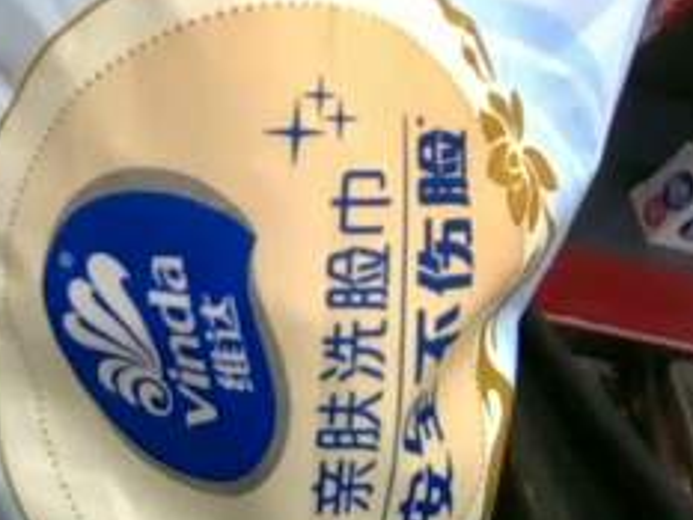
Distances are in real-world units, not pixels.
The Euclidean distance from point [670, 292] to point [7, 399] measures 0.511 m.
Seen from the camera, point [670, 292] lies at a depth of 0.552 m.
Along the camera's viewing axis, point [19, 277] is 0.076 m out.
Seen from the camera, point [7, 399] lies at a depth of 0.079 m.
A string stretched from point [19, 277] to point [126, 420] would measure 0.015 m.
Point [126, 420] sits 0.078 m from the camera.
